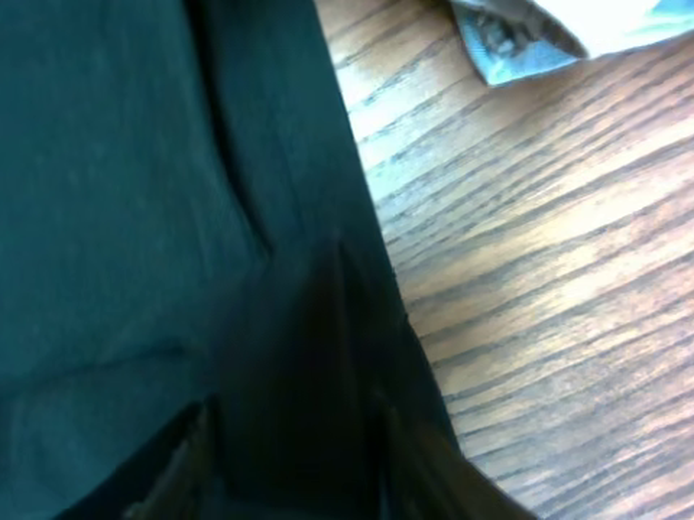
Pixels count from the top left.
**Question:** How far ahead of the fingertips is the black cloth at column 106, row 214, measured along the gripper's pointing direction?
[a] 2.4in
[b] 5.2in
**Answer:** [a]

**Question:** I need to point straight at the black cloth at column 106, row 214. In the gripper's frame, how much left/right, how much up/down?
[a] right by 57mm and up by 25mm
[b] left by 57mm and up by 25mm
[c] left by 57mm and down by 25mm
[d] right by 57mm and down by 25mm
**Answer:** [b]

